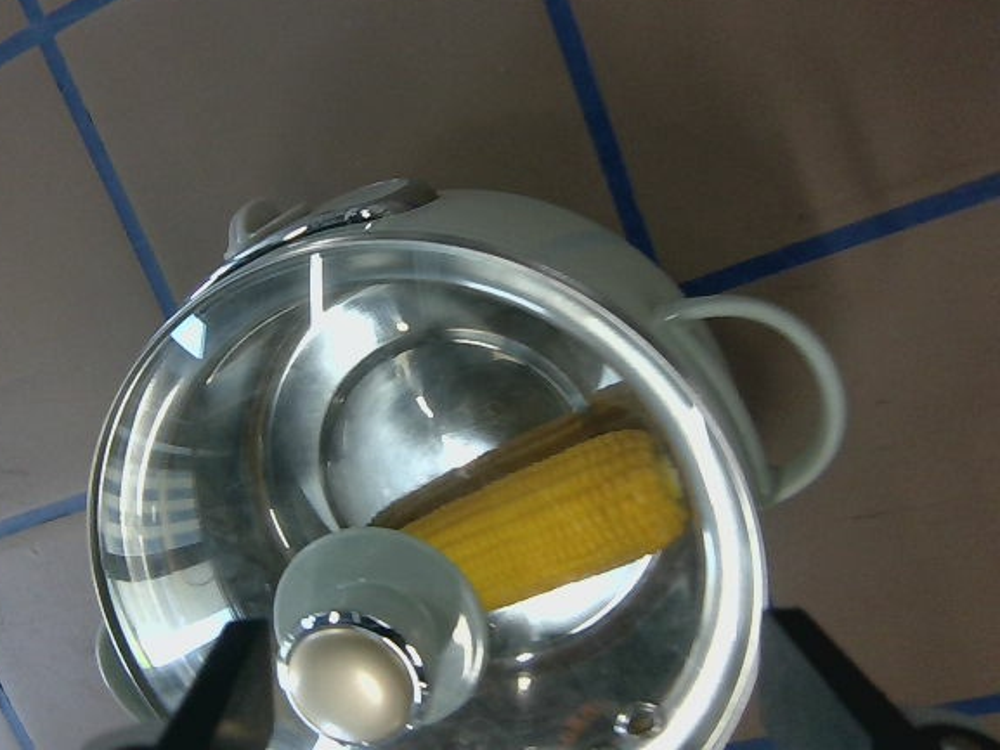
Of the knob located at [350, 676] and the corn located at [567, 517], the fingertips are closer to the knob.
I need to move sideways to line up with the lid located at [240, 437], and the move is 0.10 m left.
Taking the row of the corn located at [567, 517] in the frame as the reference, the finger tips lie below it.
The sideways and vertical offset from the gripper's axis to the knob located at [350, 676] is 0.04 m left and 0.04 m down.
